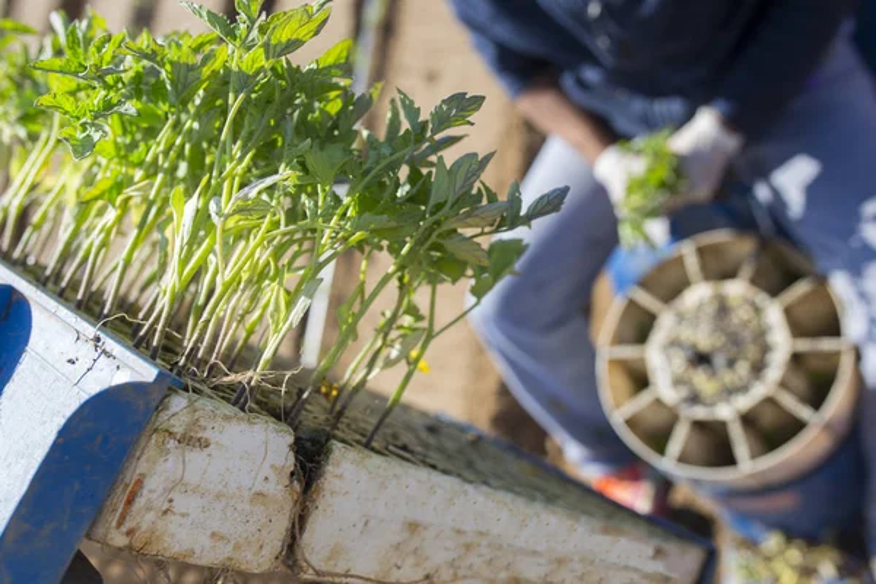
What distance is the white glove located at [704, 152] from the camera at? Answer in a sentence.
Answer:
The depth at the white glove located at [704, 152] is 1.36 m.
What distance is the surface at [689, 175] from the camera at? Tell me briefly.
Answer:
The depth at the surface at [689, 175] is 1.39 m.
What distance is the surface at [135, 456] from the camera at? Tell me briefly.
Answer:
The depth at the surface at [135, 456] is 0.85 m.
